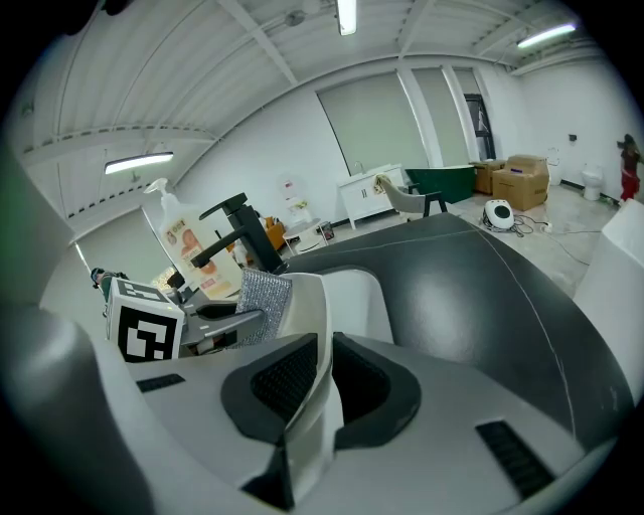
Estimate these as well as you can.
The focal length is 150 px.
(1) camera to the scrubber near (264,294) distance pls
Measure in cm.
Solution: 22.5 cm.
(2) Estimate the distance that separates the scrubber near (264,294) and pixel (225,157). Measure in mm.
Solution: 3529 mm.
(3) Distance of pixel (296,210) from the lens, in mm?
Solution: 2596 mm.
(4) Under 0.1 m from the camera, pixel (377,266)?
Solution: No.
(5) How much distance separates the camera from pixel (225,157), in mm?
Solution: 2402 mm.
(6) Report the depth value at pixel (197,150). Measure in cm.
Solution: 219.9 cm.
